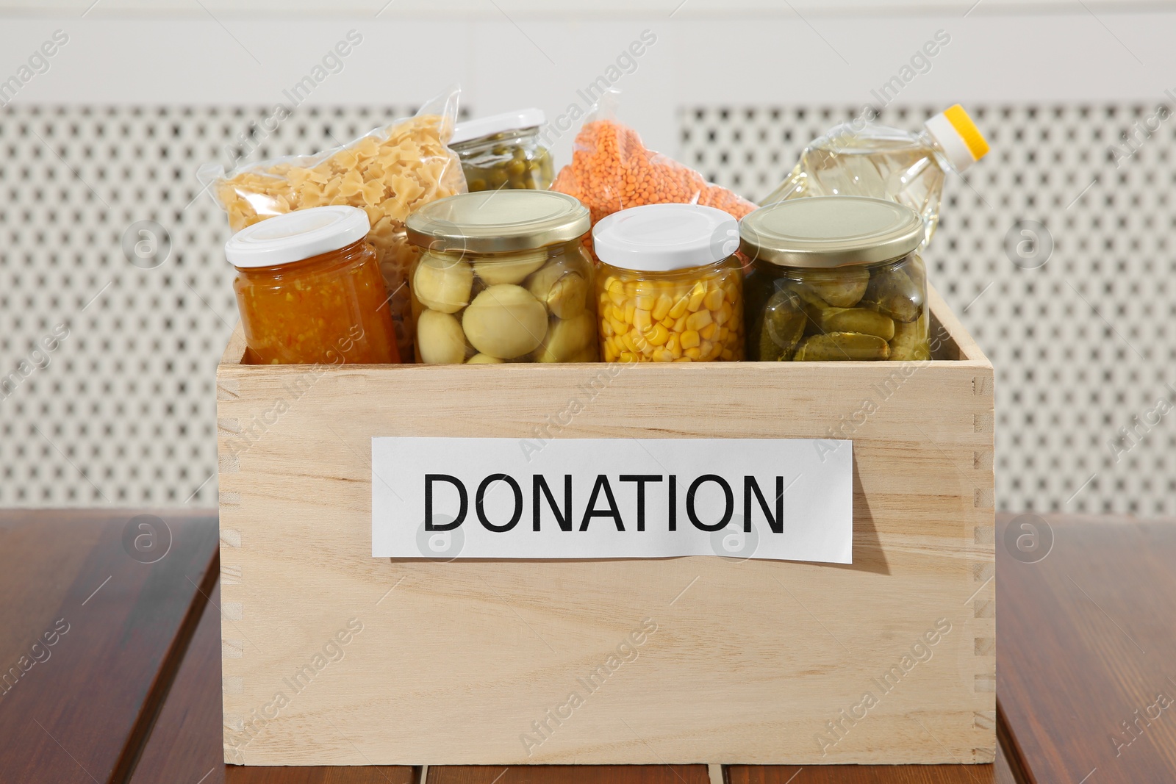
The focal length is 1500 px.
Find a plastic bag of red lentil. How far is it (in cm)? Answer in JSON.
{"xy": [632, 172], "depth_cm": 77.8}
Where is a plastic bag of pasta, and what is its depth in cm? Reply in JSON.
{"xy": [360, 184], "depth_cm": 75.0}
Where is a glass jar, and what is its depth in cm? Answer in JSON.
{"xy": [503, 280], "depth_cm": 69.3}
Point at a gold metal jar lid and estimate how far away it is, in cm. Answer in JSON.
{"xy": [830, 231], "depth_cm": 69.2}
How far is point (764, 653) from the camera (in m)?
0.703
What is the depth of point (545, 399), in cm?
68.3
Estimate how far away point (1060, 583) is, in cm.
86.3
